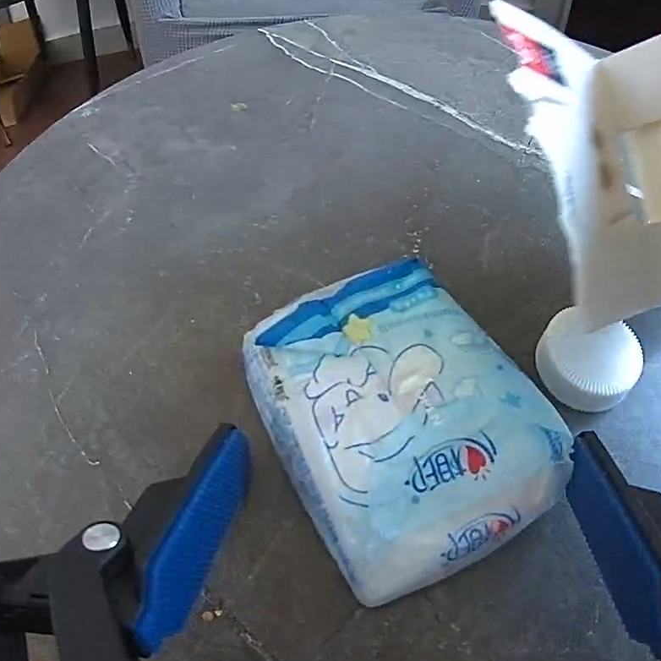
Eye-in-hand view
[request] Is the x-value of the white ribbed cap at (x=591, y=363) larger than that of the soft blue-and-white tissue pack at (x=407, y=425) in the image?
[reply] Yes.
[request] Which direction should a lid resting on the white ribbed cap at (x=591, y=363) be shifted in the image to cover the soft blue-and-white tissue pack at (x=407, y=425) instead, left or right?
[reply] Left.
